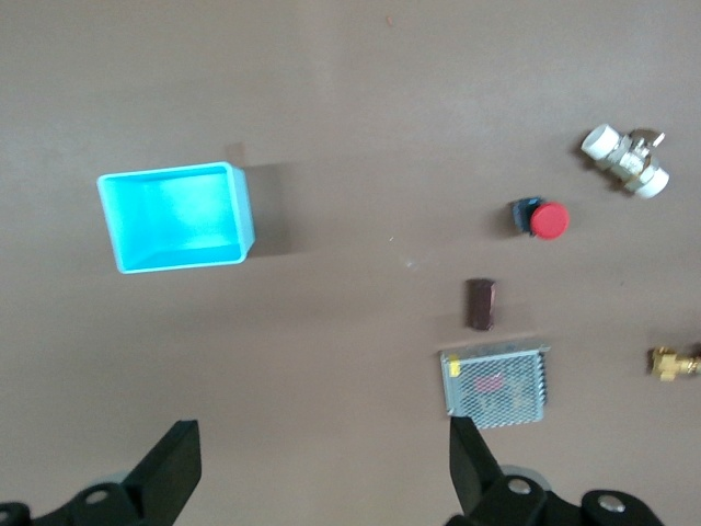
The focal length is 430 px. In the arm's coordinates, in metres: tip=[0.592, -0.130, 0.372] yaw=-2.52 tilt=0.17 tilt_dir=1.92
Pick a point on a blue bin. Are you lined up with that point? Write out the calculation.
Blue bin: pixel (173, 218)
Spot straight below the gripper: (358, 243)
Offset right in the image ≈ -0.228 m
Offset up in the image ≈ 0.035 m
Image right, in the arm's axes = (cos(yaw), sin(yaw)) = (cos(-2.52), sin(-2.52)) = (-0.813, -0.582)
Image up, in the arm's axes = (-sin(yaw), cos(yaw)) = (0.582, -0.813)
Move = offset right × image right + offset up × image up = -0.228 × (-0.813, -0.582) + 0.035 × (0.582, -0.813) = (0.206, 0.104) m
Goal = tip + move = (0.592, -0.130) + (0.206, 0.104) = (0.798, -0.026) m
Distance to move = √(0.206² + 0.104²) = 0.231 m
Lined up (within 0.02 m)? 0.231 ≥ 0.02, so no
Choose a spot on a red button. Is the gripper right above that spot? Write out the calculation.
Red button: pixel (549, 219)
Spot straight below the gripper: (358, 243)
Offset right in the image ≈ 0.202 m
Offset up in the image ≈ 0.036 m
Image right, in the arm's axes = (cos(yaw), sin(yaw)) = (cos(-2.52), sin(-2.52)) = (-0.813, -0.582)
Image up, in the arm's axes = (-sin(yaw), cos(yaw)) = (0.582, -0.813)
Move = offset right × image right + offset up × image up = 0.202 × (-0.813, -0.582) + 0.036 × (0.582, -0.813) = (-0.143, -0.147) m
Goal = tip + move = (0.592, -0.130) + (-0.143, -0.147) = (0.449, -0.277) m
Distance to move = √((-0.143)² + (-0.147)²) = 0.205 m
Lined up (within 0.02 m)? 0.205 ≥ 0.02, so no
